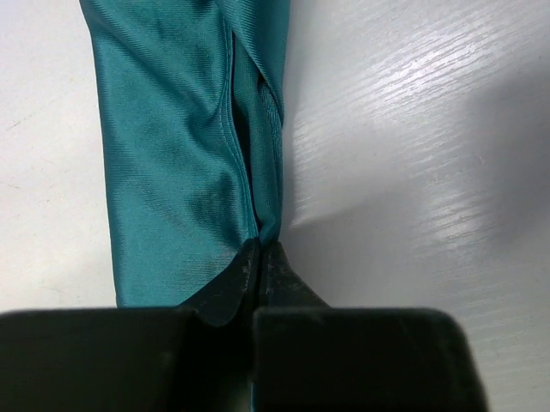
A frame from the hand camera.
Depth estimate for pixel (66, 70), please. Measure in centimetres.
About 16.0 cm
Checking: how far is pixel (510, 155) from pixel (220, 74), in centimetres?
About 11.8 cm
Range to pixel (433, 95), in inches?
About 5.0 in
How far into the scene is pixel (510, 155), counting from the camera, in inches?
About 4.9 in
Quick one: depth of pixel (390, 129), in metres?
About 0.133 m
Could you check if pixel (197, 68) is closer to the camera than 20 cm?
Yes
